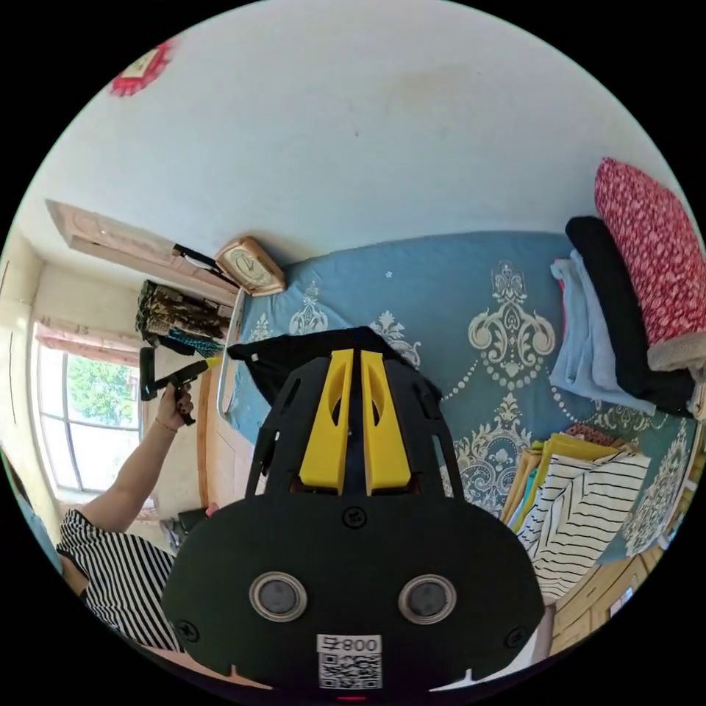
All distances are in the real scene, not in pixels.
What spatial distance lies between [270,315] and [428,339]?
0.876 meters

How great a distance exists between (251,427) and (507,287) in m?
1.311

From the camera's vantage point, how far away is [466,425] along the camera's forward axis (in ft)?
1.623

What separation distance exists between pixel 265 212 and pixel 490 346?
903 millimetres

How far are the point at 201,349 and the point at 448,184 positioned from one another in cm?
317.8

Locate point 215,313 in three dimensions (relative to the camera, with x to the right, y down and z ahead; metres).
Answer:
(-1.756, -0.569, 2.183)

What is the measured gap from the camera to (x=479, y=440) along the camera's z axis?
0.466m

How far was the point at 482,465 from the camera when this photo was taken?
44.9 centimetres

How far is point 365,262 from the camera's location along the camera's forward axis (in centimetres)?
76.7

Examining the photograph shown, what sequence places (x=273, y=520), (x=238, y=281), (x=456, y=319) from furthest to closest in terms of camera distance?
1. (x=238, y=281)
2. (x=456, y=319)
3. (x=273, y=520)

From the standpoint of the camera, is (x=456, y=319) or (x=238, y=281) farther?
(x=238, y=281)

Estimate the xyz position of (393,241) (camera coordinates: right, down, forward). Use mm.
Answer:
(147, -450, 706)

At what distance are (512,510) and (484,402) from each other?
0.312m

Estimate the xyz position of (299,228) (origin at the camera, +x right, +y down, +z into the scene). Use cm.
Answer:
(-22.8, -53.4, 72.3)

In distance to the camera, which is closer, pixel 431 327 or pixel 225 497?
pixel 431 327

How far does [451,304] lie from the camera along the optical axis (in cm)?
56.4

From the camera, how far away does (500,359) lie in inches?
18.52

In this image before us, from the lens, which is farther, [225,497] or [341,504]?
[225,497]

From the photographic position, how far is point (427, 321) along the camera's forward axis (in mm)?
602

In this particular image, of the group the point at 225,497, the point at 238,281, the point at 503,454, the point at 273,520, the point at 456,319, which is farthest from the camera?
the point at 225,497

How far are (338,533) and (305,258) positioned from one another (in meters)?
1.108

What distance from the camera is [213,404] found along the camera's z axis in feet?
9.648

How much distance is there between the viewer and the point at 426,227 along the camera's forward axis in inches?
23.58
